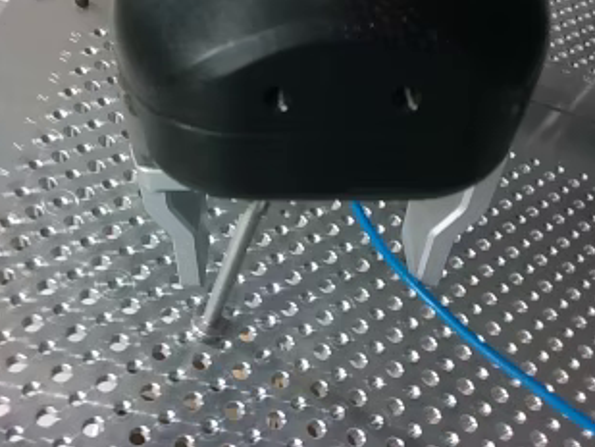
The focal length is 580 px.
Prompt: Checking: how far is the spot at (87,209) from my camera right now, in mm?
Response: Maybe 309 mm.

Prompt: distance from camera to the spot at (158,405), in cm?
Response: I'd estimate 26.2 cm.

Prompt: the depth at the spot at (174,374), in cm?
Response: Around 27.4 cm.

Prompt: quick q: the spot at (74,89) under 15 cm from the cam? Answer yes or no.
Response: no

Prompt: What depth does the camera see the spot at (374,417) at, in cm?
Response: Around 29.1 cm.

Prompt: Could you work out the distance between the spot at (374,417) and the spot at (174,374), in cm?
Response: I get 10.1 cm.

